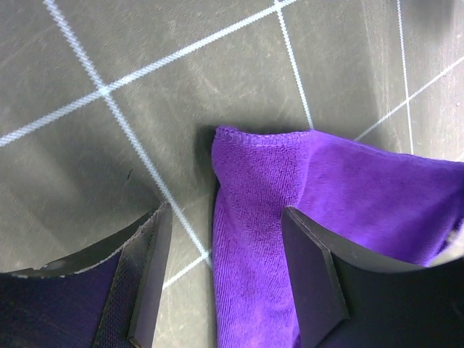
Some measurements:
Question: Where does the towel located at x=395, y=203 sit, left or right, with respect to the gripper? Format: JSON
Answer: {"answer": "right"}

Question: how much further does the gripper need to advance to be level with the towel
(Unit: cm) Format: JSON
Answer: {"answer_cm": 4.5}

